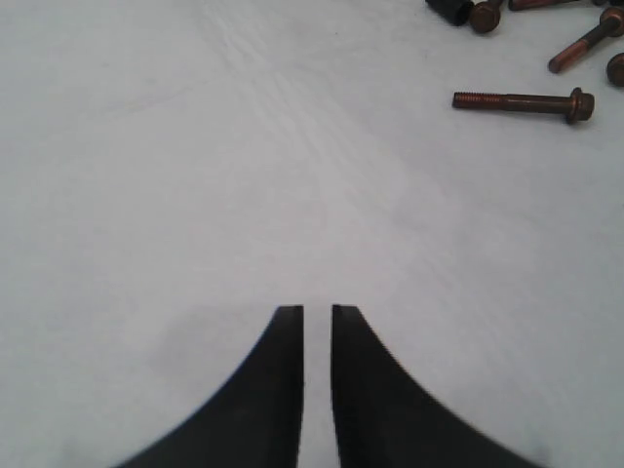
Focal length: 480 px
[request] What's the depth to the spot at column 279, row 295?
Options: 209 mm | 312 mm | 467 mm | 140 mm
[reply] 209 mm
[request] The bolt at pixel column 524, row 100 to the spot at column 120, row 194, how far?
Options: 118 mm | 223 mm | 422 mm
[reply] 223 mm
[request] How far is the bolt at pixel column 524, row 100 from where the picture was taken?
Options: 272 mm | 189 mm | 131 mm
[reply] 272 mm
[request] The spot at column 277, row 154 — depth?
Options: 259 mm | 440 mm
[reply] 259 mm
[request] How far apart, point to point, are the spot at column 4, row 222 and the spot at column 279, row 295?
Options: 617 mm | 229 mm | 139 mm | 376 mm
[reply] 139 mm
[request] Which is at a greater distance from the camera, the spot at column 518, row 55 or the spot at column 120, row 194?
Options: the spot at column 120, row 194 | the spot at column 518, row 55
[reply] the spot at column 518, row 55
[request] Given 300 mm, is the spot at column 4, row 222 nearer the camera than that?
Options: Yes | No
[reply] Yes
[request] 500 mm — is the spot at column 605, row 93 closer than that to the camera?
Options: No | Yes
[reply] Yes
